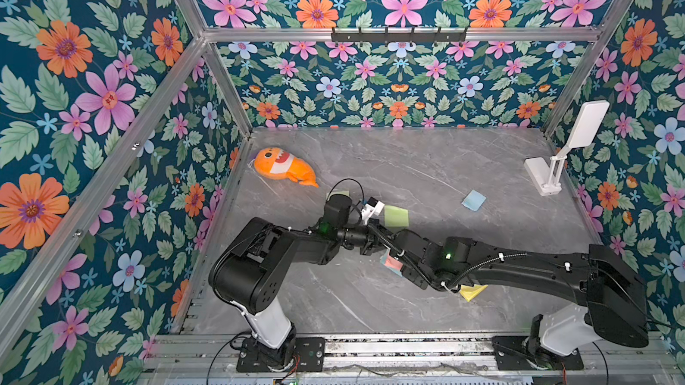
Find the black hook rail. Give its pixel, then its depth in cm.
(360, 37), 94.0 cm
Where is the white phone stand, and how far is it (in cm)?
(551, 183), 102.8 cm
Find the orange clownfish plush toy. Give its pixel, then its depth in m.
(276, 163), 1.017 m
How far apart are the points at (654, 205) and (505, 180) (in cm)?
39.2
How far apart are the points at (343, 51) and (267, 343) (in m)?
0.82
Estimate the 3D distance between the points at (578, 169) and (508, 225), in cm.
36.0
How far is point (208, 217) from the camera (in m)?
1.02
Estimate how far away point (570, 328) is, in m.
0.55
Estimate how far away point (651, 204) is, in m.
0.81
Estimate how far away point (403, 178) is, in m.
1.09
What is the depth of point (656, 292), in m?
0.80
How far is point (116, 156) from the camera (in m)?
0.64
